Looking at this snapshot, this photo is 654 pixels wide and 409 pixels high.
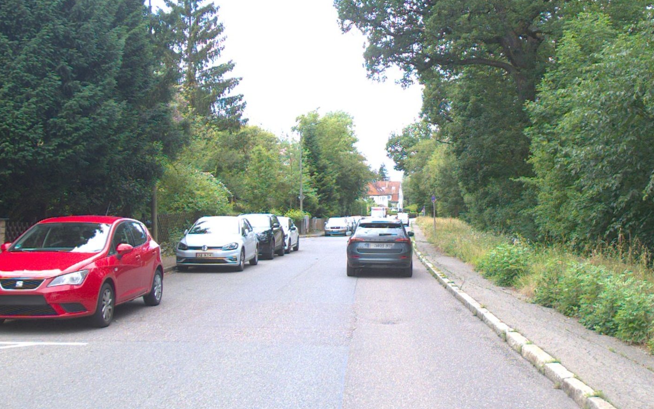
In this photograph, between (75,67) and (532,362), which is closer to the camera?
(532,362)

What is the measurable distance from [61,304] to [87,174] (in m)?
8.42

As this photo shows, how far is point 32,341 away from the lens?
8.99 m

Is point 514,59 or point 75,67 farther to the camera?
point 514,59

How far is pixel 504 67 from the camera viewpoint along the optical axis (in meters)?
34.6

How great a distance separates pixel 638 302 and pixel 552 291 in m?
3.45

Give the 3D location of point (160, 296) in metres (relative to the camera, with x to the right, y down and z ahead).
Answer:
(-2.79, 1.47, 12.80)

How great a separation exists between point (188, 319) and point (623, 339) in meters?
5.93

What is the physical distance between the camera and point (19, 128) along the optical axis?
43.7 feet

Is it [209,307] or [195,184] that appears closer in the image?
[209,307]

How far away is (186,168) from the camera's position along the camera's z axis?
100ft

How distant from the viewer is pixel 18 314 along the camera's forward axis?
959cm

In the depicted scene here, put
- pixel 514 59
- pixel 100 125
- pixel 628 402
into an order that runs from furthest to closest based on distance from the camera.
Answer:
pixel 514 59 → pixel 100 125 → pixel 628 402

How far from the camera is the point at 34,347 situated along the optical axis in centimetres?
861

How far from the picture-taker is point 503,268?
16631 millimetres

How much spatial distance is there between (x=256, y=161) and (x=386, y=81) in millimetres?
17260

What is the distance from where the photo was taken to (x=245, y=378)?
7048 mm

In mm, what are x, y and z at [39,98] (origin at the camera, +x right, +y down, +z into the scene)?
(-5043, -1775, 13597)

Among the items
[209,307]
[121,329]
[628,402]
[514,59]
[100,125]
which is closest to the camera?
[628,402]

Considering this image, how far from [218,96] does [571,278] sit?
40.5 m

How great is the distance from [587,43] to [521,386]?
671 inches

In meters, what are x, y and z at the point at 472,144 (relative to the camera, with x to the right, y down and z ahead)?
(6.69, -2.63, 34.31)

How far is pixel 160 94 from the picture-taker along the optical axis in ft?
71.6
